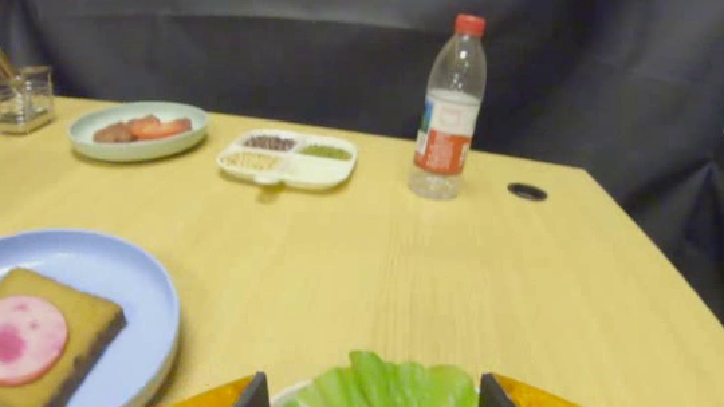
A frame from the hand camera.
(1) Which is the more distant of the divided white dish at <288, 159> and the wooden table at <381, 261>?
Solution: The divided white dish
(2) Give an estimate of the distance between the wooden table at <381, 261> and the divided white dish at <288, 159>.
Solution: ~23.1 cm
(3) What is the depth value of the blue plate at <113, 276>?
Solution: ~27.0 cm
